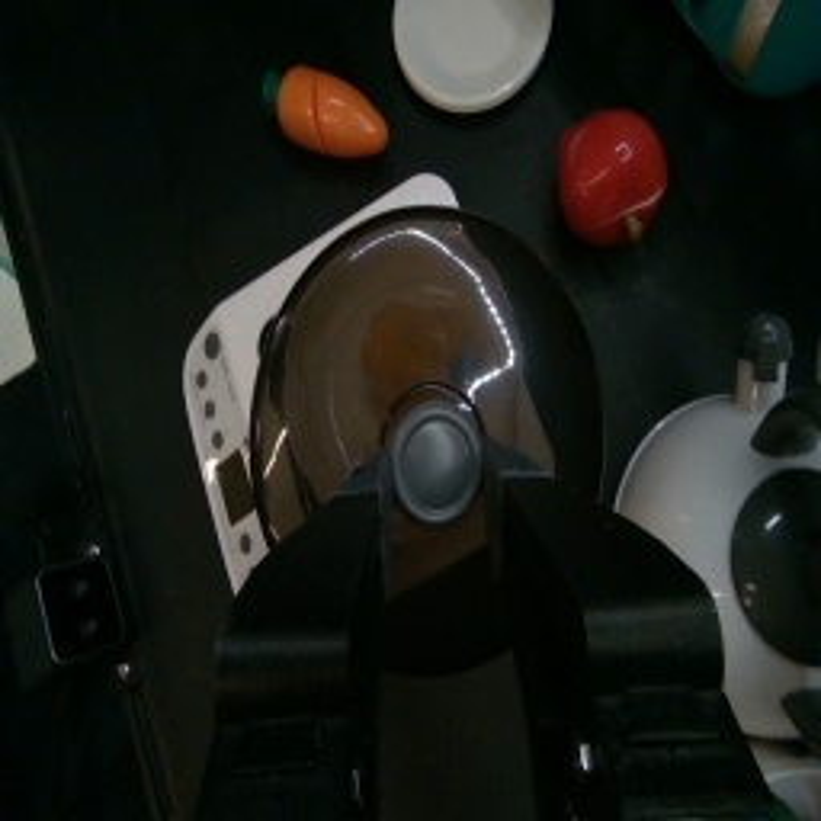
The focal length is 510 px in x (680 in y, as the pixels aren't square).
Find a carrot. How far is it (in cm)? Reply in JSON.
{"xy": [328, 117], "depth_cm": 30.7}
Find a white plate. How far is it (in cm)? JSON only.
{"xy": [485, 40], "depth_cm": 32.3}
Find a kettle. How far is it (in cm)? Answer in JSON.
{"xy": [755, 482], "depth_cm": 20.6}
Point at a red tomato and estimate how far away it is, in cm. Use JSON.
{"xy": [610, 171], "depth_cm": 26.1}
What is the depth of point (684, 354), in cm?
28.1
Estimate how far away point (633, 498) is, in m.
0.248
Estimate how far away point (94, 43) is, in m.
0.380
